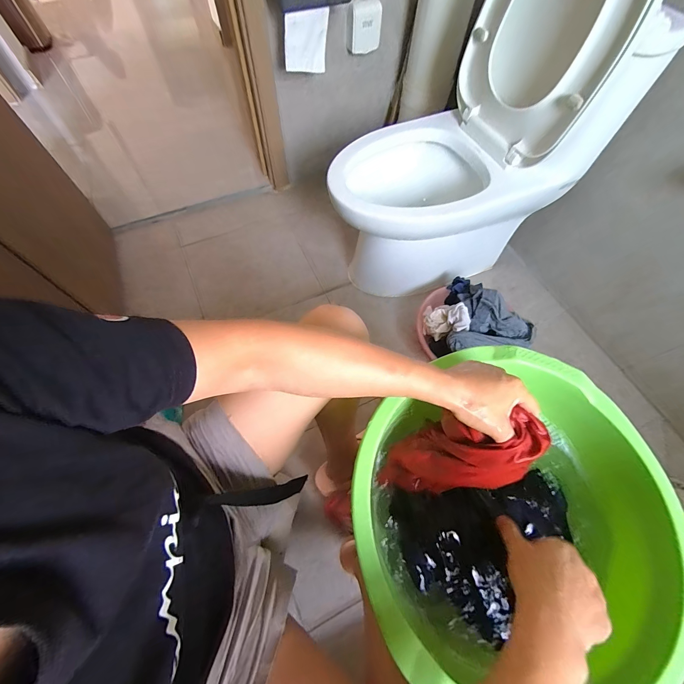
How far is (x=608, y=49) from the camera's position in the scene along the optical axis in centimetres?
55.0

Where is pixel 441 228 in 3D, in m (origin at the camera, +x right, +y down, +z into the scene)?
(0.246, -0.280, 0.763)

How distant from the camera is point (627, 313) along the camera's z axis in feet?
2.900

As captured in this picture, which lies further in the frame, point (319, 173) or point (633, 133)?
point (319, 173)

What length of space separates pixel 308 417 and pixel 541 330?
0.962 meters

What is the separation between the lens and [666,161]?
2.294ft

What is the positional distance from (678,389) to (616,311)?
25.1cm

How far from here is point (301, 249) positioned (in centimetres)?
114.1

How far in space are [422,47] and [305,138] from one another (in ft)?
1.585

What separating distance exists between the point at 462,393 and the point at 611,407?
24.7 cm

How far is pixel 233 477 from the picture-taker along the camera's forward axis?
1.399 ft

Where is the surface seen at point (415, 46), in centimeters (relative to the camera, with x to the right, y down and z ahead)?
(23.7, -94.9, 99.4)

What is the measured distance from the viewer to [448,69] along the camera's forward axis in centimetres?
105.3

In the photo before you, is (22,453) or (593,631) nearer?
(22,453)

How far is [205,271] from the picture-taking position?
1.116 metres

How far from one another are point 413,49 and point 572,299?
956 mm

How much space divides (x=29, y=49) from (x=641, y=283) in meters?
2.694

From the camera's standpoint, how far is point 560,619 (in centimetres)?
24.1

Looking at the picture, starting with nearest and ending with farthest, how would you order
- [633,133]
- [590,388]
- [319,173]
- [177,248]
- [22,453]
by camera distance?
[22,453] → [590,388] → [633,133] → [177,248] → [319,173]

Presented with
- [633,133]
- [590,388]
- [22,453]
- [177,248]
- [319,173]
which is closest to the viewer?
[22,453]

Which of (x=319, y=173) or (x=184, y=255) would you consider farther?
(x=319, y=173)

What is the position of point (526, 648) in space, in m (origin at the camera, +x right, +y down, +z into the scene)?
(0.138, 0.229, 0.231)

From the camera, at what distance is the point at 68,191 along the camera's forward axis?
1.055 metres
